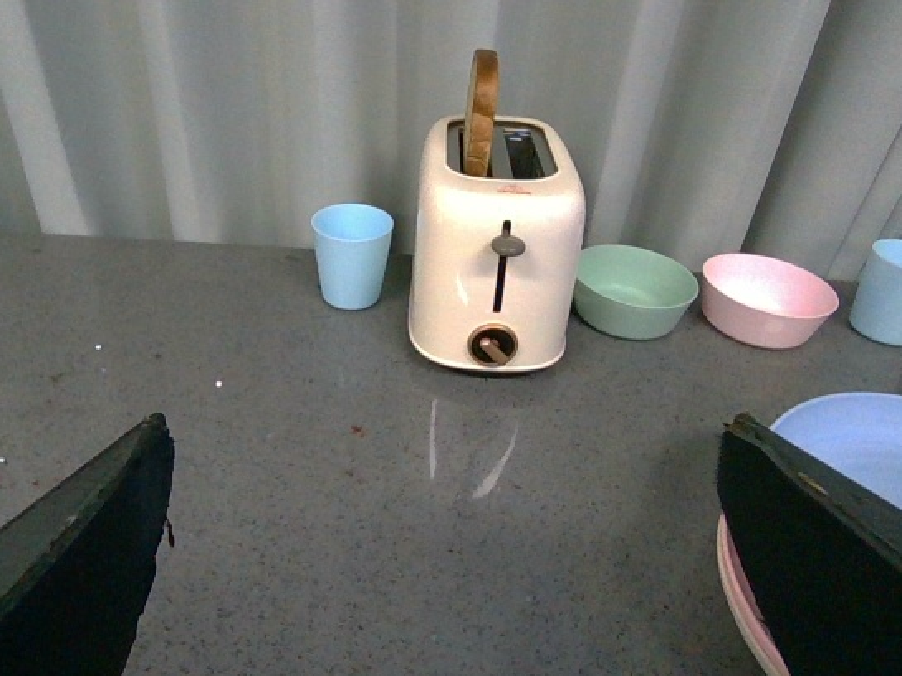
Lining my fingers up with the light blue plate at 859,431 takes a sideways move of 29.8 cm to the right.
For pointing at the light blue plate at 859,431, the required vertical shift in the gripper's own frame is down.
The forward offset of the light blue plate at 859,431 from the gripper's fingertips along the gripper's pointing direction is 24.4 cm.
